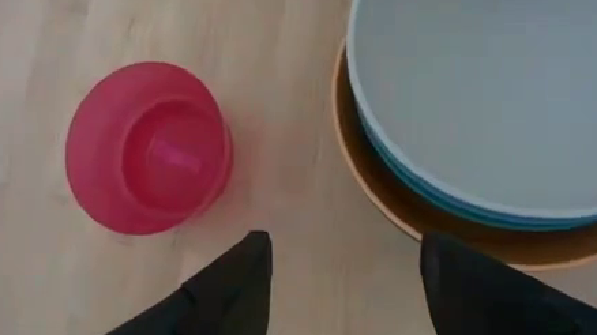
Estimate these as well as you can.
To line the gripper up with the white bowl at pixel 541,63, it should move 9.0 cm to the right and 3.6 cm up.
Measured against the claw, the small red bowl at pixel 149,149 lies left.
The gripper's remaining advance to be level with the small red bowl at pixel 149,149 is 23.0 cm.
